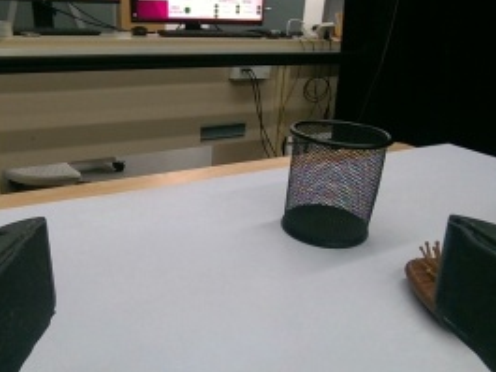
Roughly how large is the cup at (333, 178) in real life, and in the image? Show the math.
Physical span ≈ 12.6 cm
Edge pixels: (322, 245), (343, 121)
Span in the image = √((343 - 322)² + (245 - 121)²) = 126 px
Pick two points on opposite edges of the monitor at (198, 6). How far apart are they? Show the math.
Physical span ≈ 59.5 cm
Edge pixels: (130, 6), (262, 6)
Span in the image = 262 - 130 = 132 px
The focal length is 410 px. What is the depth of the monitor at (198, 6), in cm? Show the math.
Depth = focal length × physical span / span in the image = 410 × 59.5 / 132 = 184.8 cm
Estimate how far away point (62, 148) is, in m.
1.465
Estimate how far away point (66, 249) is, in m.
0.358
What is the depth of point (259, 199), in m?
0.471
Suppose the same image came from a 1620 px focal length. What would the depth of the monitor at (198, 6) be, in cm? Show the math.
Depth = focal length × physical span / span in the image = 1620 × 59.5 / 132 = 730.2 cm
